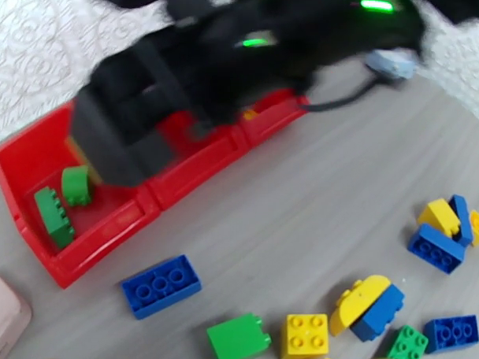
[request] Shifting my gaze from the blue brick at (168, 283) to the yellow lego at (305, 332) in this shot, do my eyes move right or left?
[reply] Right.
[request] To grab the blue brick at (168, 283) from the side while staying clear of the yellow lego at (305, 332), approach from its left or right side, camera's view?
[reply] Left.
